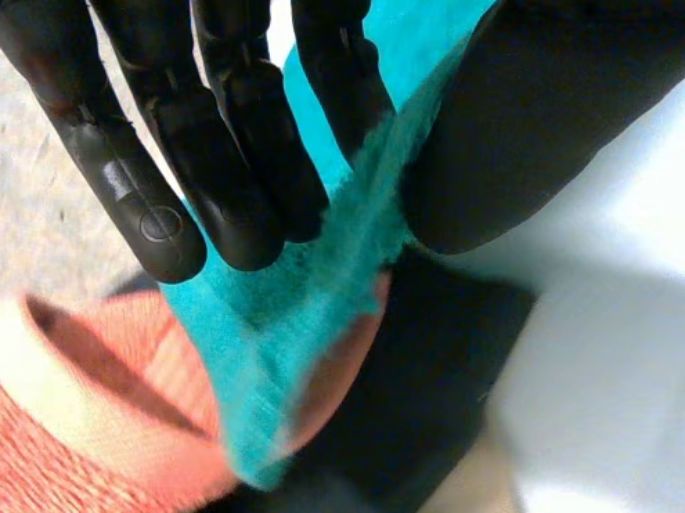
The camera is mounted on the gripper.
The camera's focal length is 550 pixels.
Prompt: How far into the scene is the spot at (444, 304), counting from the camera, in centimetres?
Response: 18.3 centimetres from the camera.

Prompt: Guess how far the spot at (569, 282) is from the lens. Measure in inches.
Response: That's 6.7 inches.

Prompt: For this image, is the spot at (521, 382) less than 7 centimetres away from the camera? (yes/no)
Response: No.

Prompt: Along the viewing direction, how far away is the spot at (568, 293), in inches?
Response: It's about 6.6 inches away.

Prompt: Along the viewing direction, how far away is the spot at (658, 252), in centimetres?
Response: 15.5 centimetres from the camera.

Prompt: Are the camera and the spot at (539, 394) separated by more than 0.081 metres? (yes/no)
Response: Yes.

